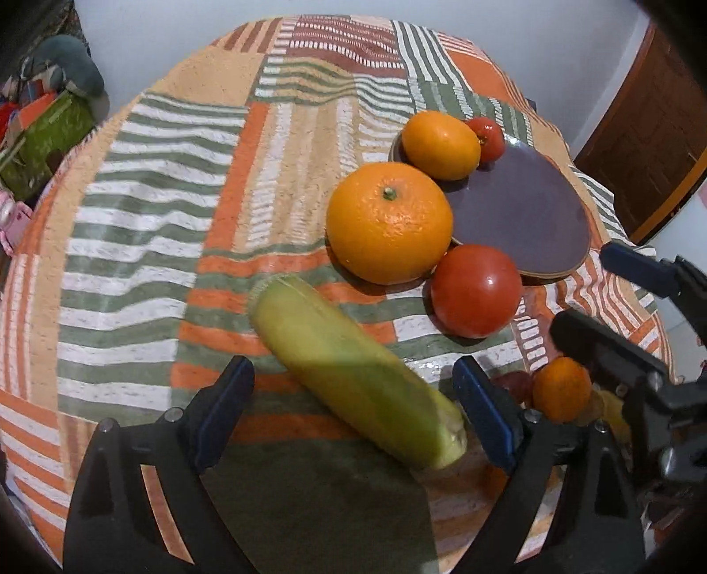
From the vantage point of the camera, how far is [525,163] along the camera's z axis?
22.0 centimetres

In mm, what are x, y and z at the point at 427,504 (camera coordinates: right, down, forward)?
(32, 95, 87)

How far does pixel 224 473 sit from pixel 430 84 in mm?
459

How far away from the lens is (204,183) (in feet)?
0.59

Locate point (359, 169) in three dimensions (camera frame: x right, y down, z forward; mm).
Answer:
(2, -60, 133)

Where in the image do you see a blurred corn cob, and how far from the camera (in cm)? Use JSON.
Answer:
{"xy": [358, 375], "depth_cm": 9.7}

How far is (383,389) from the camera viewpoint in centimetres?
9.5

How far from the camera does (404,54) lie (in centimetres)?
32.0

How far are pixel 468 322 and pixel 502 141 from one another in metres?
0.18

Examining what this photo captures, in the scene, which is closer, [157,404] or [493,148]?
[157,404]

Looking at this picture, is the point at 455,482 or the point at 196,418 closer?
the point at 196,418

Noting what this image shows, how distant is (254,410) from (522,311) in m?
0.16

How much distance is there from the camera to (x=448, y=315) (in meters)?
0.13

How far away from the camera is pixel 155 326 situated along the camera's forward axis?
11.3 centimetres

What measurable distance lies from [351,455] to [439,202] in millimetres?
125

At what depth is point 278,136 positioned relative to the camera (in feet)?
0.72

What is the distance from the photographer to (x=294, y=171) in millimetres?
190
